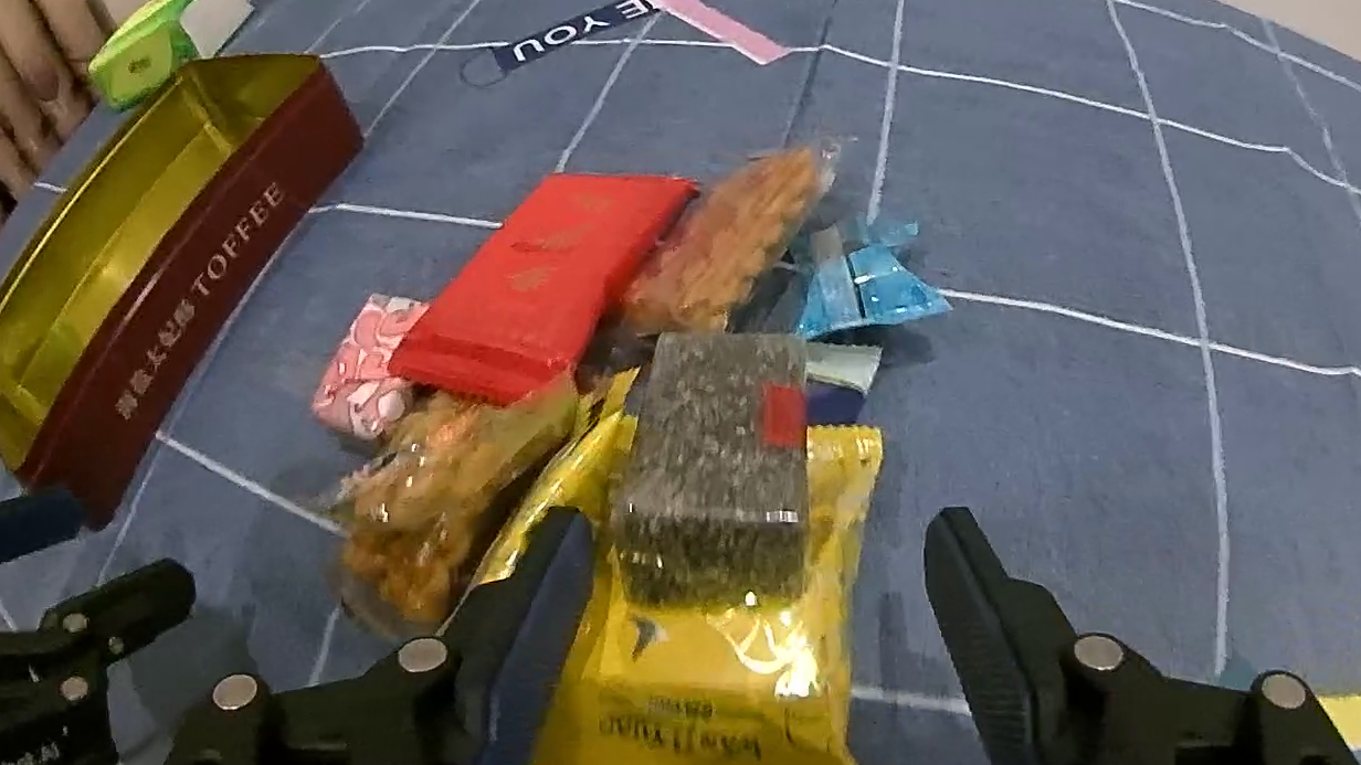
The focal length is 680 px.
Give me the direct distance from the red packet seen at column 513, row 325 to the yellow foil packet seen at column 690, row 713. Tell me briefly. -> 11.6 cm
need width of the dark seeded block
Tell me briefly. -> Best guess: 3.4 cm.
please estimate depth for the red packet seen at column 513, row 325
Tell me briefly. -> About 18.4 cm.
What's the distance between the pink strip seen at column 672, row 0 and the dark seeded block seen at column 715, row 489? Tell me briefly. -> Approximately 29.8 cm.
